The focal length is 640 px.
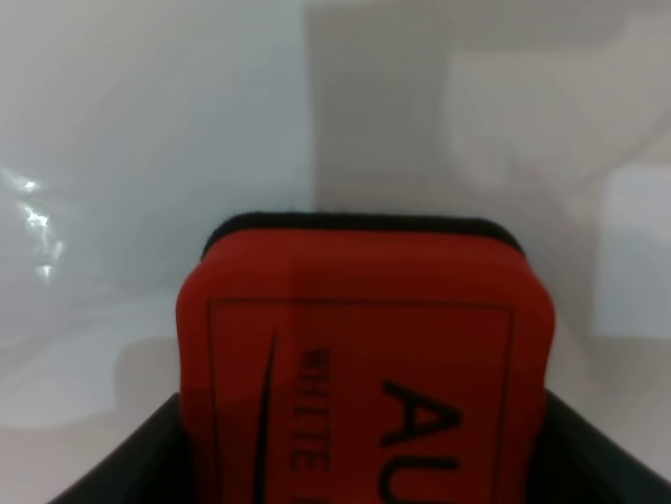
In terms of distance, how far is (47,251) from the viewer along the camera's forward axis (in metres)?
0.11

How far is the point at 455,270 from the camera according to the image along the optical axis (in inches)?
3.48

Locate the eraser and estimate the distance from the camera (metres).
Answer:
(367, 356), 0.092 metres

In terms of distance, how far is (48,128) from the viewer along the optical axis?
0.327 ft

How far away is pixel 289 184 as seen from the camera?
0.334 feet

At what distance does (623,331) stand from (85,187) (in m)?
0.09

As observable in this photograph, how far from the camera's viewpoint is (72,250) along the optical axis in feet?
0.35

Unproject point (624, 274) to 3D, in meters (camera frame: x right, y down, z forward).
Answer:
(0.048, 0.004, 0.106)

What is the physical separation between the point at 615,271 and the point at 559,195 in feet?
0.06

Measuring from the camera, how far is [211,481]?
3.92 inches

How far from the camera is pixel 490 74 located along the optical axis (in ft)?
0.31

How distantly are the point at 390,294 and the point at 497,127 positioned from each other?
0.03m

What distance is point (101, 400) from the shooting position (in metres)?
0.12

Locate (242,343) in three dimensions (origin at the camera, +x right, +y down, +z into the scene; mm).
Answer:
(-13, 14, 91)

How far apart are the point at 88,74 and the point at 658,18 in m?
0.08
